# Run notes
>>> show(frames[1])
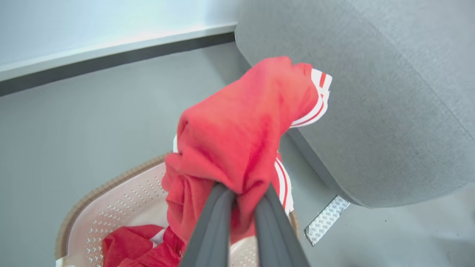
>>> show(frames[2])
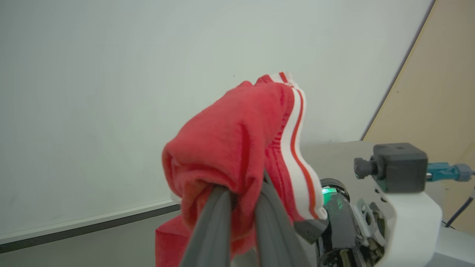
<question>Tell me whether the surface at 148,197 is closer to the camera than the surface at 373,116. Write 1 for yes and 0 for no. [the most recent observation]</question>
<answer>1</answer>
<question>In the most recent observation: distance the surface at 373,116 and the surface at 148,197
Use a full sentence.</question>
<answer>The direct distance between the surface at 373,116 and the surface at 148,197 works out to 1.674 m.</answer>
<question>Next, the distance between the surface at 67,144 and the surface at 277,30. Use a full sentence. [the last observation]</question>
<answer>Measured point to point, the surface at 67,144 and the surface at 277,30 are 0.754 m apart.</answer>
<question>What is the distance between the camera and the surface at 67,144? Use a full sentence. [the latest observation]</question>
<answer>Along the camera's viewing axis, the surface at 67,144 is 0.463 m out.</answer>
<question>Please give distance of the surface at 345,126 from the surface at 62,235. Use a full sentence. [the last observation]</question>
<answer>As the crow flies, the surface at 345,126 to the surface at 62,235 is 1.556 m.</answer>
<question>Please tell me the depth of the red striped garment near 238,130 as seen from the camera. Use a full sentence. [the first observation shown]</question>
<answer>Looking through the camera, the red striped garment near 238,130 is about 0.078 m away.</answer>
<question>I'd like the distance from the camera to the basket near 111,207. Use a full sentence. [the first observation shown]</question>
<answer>The distance between the lens and the basket near 111,207 is 0.265 m.</answer>
